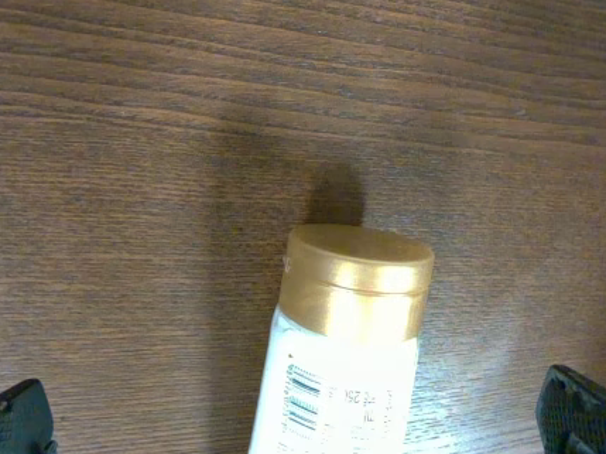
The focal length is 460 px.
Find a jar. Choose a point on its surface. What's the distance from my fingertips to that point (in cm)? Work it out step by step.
Where the fingertips would meet: pixel (279, 403), depth ≈ 9.5 cm
Jar: pixel (331, 419), depth ≈ 14.4 cm
Ahead = object depth - fingertip depth = 14.4 - 9.5 = 4.9 cm
Right of the fingertips ≈ 1.6 cm
Down from the fingertips ≈ 2.2 cm
Distance = √(ahead² + right² + down²) = √(4.9² + 1.6² + 2.2²) = 5.6 cm
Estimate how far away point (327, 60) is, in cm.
15.8
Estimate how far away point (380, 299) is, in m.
0.134
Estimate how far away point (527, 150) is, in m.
0.186
